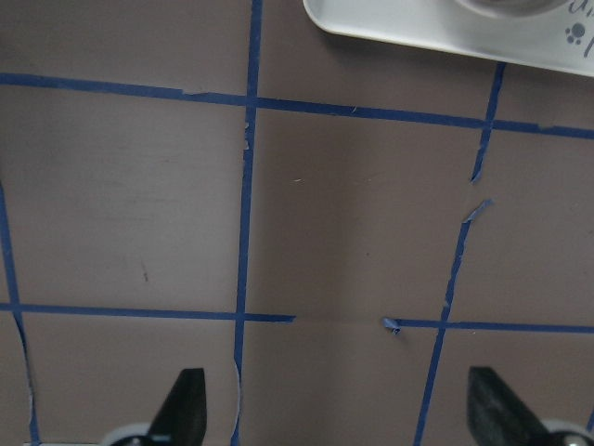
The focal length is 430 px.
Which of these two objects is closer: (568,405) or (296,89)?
(296,89)

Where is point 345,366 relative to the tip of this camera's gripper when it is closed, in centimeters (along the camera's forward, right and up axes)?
(36.5, 4.4, -11.5)

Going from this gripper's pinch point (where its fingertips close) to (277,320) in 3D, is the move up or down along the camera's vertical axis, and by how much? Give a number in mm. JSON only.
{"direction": "down", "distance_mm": 52}

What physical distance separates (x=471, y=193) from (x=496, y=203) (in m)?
0.030

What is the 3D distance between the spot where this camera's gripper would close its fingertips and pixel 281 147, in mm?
305

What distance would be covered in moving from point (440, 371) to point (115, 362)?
0.392m

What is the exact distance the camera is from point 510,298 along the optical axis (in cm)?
51.0

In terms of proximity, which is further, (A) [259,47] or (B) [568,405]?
(B) [568,405]

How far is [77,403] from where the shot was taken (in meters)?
0.512

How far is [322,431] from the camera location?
21.86 inches

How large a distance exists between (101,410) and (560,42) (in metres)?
0.644

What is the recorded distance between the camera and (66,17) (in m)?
0.379

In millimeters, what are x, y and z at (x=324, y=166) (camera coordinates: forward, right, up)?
(441, 26, 59)

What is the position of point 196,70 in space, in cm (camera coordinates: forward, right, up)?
(40.3, -9.6, 14.4)

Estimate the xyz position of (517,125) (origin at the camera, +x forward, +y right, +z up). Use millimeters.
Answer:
(441, 224, 101)

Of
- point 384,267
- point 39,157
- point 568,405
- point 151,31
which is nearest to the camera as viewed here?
point 151,31

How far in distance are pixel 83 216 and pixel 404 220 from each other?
0.335m

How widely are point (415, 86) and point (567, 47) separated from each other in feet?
0.508

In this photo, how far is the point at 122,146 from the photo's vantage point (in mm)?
420

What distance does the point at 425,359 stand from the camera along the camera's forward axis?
53.0 cm

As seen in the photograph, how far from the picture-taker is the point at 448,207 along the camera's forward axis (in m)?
0.462

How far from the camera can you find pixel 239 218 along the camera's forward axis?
0.454 meters

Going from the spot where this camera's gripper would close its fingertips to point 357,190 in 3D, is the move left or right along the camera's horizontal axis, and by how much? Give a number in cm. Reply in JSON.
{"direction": "right", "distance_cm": 4.9}

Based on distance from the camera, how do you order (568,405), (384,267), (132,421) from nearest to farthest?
(384,267) → (132,421) → (568,405)

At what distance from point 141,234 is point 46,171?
0.108 metres

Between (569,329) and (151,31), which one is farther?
(569,329)

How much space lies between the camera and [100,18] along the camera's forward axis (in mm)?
382
